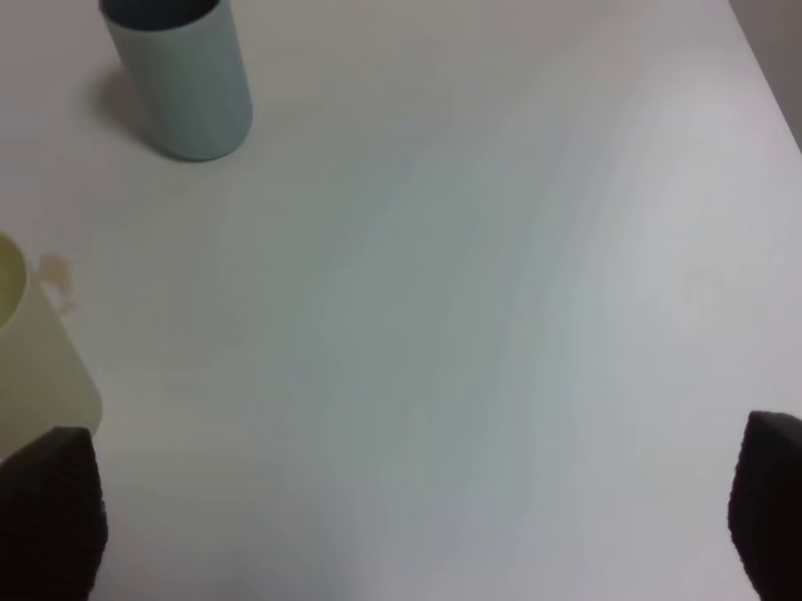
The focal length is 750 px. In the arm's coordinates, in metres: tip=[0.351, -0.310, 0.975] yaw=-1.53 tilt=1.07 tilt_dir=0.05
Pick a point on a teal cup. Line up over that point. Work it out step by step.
Teal cup: at (182, 75)
Where the gripper would land: below the picture
Error right in the picture ~ -0.122 m
Error up in the picture ~ 0.301 m
Picture right, in the arm's axes = (cos(yaw), sin(yaw)) = (cos(-1.53), sin(-1.53)) = (0.041, -0.999)
Picture up, in the arm's axes = (-sin(yaw), cos(yaw)) = (0.999, 0.041)
Move = error right * picture right + error up * picture up = -0.122 * (0.041, -0.999) + 0.301 * (0.999, 0.041) = (0.296, 0.134) m
Target = tip + move = (0.351, -0.310) + (0.296, 0.134) = (0.647, -0.176) m
Length of the move = sqrt(0.296**2 + 0.134**2) = 0.325 m
Lined up to begin with (within 0.02 m)? 0.325 >= 0.02, so no
